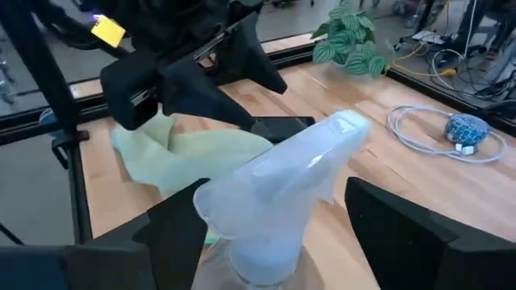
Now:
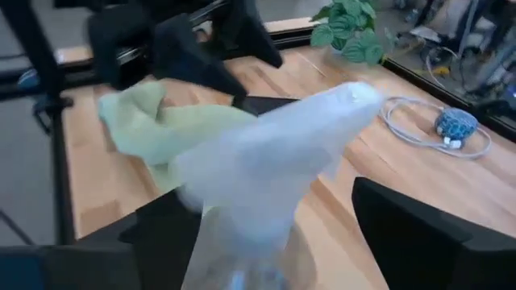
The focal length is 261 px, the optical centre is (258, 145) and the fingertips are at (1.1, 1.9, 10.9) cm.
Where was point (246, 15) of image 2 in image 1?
[248, 47]
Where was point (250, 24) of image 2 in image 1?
[253, 55]
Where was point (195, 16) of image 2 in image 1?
[200, 52]
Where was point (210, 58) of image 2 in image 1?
[217, 93]
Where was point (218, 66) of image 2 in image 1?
[226, 101]
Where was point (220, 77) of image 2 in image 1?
[228, 112]
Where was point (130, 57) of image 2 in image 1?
[142, 98]
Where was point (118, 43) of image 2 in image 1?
[129, 89]
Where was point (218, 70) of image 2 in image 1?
[225, 105]
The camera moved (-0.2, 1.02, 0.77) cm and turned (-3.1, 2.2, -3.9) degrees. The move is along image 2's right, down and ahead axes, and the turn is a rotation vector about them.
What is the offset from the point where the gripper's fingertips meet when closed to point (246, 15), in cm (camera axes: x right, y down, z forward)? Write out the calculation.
Match in image 1: (248, 47)
Lens distortion: small
Corrected for the turn = (248, 47) rotated by (3.1, -2.2, 3.9) degrees = (245, 30)
Disparity in y = 30 - 15 = 15 px
Pixels from centre = 30 - 145 = -115 px
Depth = (focal length · move down - pixels from centre · move ahead) / disparity = (261 · 1.02 - (-115) · 0.77) / 15 = (266.22 - (-88.55)) / 15 = 354.77 / 15 = 23.7 cm
Right of the camera = (x - centre x) · depth / focal length = (246 - 258) · 23.7 / 261 = -1.1 cm
Down from the camera = (y - centre y) · depth / focal length = (15 - 145) · 23.7 / 261 = -11.8 cm
From the fingertips = (right, down, depth) - fingertips = (-1.1, -11.8, 23.7) - (1.1, 1.9, 10.9) = (-2.2, -13.7, 12.8) cm
Between the fingers? no
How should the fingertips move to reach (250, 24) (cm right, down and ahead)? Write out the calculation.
Match in image 1: (253, 55)
Lens distortion: small
Corrected for the turn = (253, 55) rotated by (3.1, -2.2, 3.9) degrees = (250, 38)
Disparity in y = 38 - 24 = 14 px
Pixels from centre = 38 - 145 = -107 px
Depth = (focal length · move down - pixels from centre · move ahead) / disparity = (261 · 1.02 - (-107) · 0.77) / 14 = (266.22 - (-82.39)) / 14 = 348.61 / 14 = 24.9 cm
Right of the camera = (x - centre x) · depth / focal length = (250 - 258) · 24.9 / 261 = -0.8 cm
Down from the camera = (y - centre y) · depth / focal length = (24 - 145) · 24.9 / 261 = -11.5 cm
From the fingertips = (right, down, depth) - fingertips = (-0.8, -11.5, 24.9) - (1.1, 1.9, 10.9) = (-1.9, -13.4, 14.0) cm
Between the fingers? no
